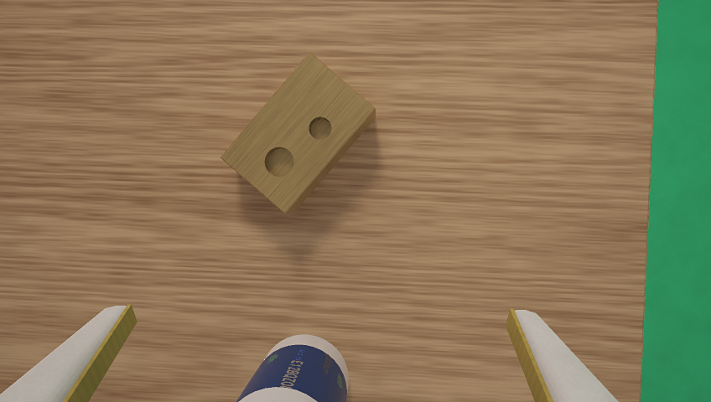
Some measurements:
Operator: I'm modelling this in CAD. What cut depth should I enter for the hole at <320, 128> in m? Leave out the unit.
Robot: 0.006
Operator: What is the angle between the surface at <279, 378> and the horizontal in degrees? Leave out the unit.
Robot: 90
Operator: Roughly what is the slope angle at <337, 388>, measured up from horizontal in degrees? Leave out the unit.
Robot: 90
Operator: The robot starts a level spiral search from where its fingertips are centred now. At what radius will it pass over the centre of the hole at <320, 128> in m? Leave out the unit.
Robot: 0.061
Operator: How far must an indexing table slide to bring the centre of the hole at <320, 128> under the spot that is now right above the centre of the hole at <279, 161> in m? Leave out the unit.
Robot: 0.024
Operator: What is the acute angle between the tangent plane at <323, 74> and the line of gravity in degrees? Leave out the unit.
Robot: 90
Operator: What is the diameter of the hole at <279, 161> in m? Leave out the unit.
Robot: 0.013
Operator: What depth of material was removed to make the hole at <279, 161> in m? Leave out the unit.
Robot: 0.006
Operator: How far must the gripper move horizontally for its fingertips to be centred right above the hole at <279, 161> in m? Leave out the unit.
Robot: 0.054
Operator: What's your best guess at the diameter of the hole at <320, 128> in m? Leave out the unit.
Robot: 0.010
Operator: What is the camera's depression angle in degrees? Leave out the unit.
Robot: 88
